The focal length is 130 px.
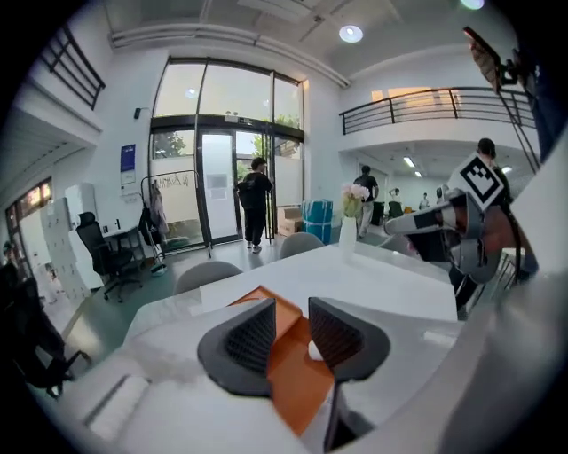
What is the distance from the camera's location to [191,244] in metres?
2.341

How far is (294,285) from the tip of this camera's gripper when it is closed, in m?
0.361

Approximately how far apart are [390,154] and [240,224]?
15.860ft

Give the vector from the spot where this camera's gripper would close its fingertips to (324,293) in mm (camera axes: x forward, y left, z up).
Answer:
(290, -106, -147)

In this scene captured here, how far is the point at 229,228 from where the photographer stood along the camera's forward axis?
2.712m

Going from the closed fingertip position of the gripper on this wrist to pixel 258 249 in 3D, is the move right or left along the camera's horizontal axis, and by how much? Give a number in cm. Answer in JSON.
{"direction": "left", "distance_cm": 53.9}

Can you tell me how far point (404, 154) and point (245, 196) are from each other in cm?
459.7

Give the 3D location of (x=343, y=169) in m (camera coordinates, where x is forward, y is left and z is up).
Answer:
(3.729, -1.687, 1.862)

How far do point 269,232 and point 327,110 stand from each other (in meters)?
3.654

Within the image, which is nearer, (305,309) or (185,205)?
(305,309)

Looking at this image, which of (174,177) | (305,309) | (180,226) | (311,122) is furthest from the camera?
(311,122)

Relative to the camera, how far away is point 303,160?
3.256m

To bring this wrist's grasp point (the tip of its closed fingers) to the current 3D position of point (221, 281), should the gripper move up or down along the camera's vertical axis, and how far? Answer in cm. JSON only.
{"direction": "down", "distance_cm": 13.9}

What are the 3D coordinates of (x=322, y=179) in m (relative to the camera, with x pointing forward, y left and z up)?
(3.389, -0.904, 1.361)

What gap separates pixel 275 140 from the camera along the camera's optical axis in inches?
108.16

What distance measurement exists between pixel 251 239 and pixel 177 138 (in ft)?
7.783

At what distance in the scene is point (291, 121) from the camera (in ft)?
9.233

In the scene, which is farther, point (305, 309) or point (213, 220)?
point (213, 220)

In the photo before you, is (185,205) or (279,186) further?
(279,186)

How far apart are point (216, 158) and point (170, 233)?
1.692 metres

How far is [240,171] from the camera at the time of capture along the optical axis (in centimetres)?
253.9

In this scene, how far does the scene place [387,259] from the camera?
56.9 centimetres

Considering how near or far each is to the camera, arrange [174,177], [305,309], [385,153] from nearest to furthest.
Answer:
1. [305,309]
2. [174,177]
3. [385,153]

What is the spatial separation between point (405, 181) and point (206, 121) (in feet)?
22.244

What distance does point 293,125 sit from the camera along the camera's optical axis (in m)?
2.870

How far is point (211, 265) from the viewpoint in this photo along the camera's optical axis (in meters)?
0.465

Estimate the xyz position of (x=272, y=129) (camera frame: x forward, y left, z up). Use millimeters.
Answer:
(2543, 368, 2254)
